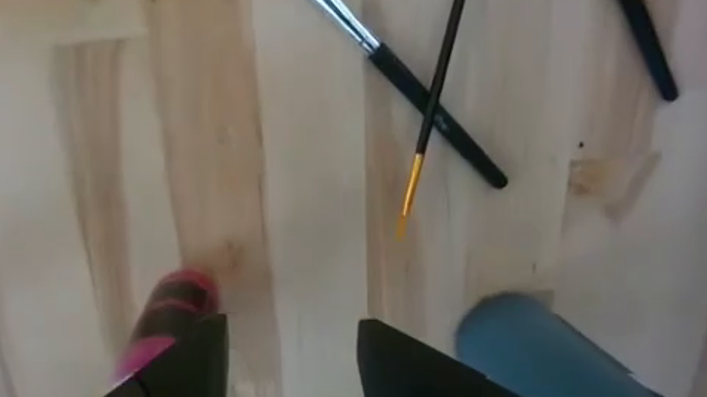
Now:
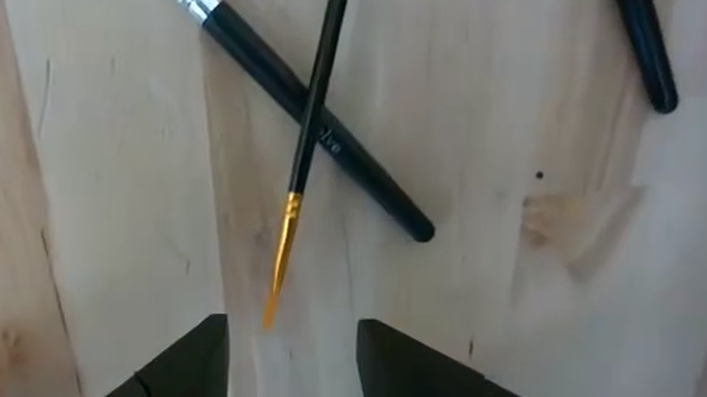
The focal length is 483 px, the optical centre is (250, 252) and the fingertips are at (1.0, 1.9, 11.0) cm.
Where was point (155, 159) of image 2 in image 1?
[331, 134]
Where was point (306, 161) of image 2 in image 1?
[427, 134]
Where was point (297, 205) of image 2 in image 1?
[419, 162]
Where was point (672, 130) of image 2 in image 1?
[678, 113]
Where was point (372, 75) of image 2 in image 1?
[467, 80]
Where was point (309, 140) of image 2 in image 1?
[429, 122]
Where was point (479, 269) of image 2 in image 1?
[538, 210]
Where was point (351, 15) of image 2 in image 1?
[456, 46]
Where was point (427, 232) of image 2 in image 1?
[501, 183]
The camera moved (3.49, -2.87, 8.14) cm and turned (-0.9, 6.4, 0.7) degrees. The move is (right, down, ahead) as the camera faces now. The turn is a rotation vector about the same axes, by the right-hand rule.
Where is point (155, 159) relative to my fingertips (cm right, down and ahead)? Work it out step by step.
Same point in image 1: (331, 134)
Lens distortion: small
Without the rotation = (331, 134) rotated by (0.9, -6.4, -0.7) degrees = (275, 127)
Parallax in x = 275 - 155 = 120 px
Pixels from centre = 275 - 250 = 25 px
Depth = (focal length · move right - pixels from centre · move ahead) / parallax = (483 · 3.49 - 25 · 8.14) / 120 = (1685.67 - 203.5) / 120 = 1482.17 / 120 = 12.4 cm
Right of the camera = (x - centre x) · depth / focal length = (155 - 250) · 12.4 / 483 = -2.4 cm
Down from the camera = (y - centre y) · depth / focal length = (159 - 252) · 12.4 / 483 = -2.4 cm
From the fingertips = (right, down, depth) - fingertips = (-2.4, -2.4, 12.4) - (1.0, 1.9, 11.0) = (-3.4, -4.3, 1.4) cm
Is that point where the fingertips would close? no
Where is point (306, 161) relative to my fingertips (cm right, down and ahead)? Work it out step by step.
Same point in image 1: (427, 134)
Lens distortion: small
Without the rotation = (427, 134) rotated by (0.9, -6.4, -0.7) degrees = (367, 128)
Parallax in x = 367 - 306 = 61 px
Pixels from centre = 367 - 250 = 117 px
Depth = (focal length · move right - pixels from centre · move ahead) / parallax = (483 · 3.49 - 117 · 8.14) / 61 = (1685.67 - 952.38) / 61 = 733.29 / 61 = 12.0 cm
Right of the camera = (x - centre x) · depth / focal length = (306 - 250) · 12.0 / 483 = 1.4 cm
Down from the camera = (y - centre y) · depth / focal length = (161 - 252) · 12.0 / 483 = -2.3 cm
From the fingertips = (right, down, depth) - fingertips = (1.4, -2.3, 12.0) - (1.0, 1.9, 11.0) = (0.4, -4.2, 1.0) cm
Is that point where the fingertips would close? no
